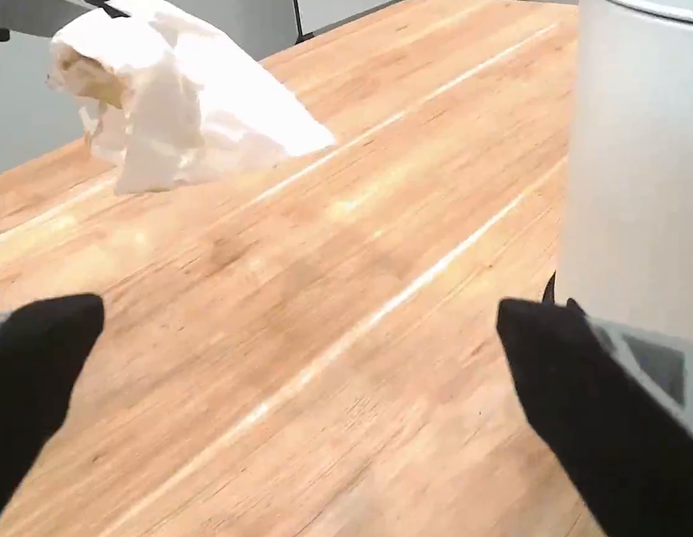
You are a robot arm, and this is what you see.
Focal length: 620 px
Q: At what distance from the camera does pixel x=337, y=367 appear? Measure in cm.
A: The camera is 42.3 cm from pixel x=337, y=367.
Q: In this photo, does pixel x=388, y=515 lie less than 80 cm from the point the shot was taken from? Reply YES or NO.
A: YES
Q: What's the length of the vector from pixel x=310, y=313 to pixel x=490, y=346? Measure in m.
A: Around 0.129 m, point to point.
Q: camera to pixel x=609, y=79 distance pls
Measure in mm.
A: That's 281 mm.
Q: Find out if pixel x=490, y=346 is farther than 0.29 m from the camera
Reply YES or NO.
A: YES
